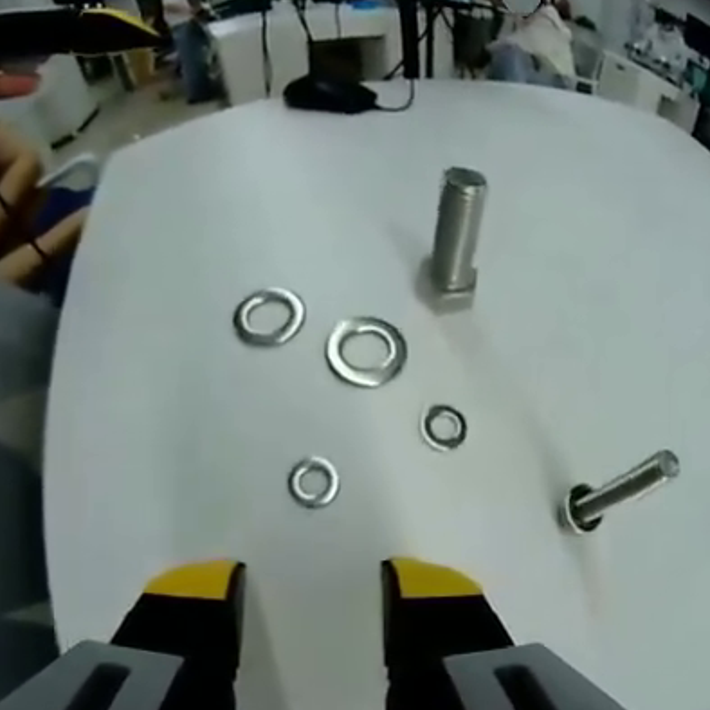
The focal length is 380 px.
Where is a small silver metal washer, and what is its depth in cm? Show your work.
Pixel: (314, 464)
Endpoints: (297, 465), (331, 500)
Size in the image = sqrt((331 - 297)^2 + (500 - 465)^2) = 49 px
Actual size: about 1.9 cm
Distance from the camera = focal length * actual size / size in the image = 380 * 1.9 / 49 = 14.7 cm
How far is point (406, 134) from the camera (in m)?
0.278
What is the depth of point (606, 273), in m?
0.174
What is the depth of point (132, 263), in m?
0.235
